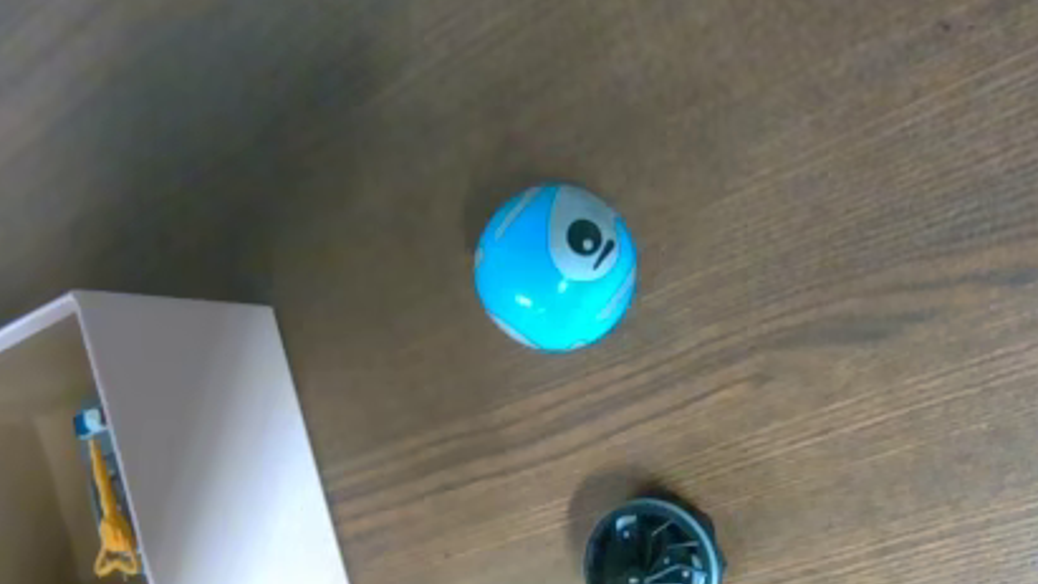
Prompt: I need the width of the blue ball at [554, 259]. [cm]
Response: 6 cm

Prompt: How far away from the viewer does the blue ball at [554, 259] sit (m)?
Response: 0.28 m

